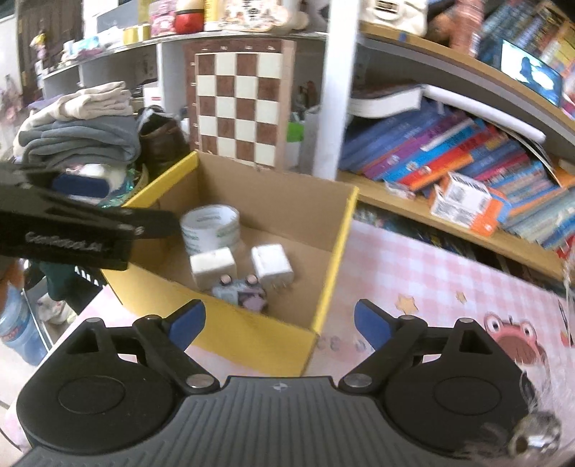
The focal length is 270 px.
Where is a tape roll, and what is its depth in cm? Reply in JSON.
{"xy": [202, 237], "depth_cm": 32.6}
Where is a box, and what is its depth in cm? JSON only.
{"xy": [304, 213], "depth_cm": 37.0}
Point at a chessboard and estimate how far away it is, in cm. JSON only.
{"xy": [240, 80], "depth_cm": 29.5}
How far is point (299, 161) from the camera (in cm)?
52.8
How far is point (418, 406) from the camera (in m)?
0.043
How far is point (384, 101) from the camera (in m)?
0.362
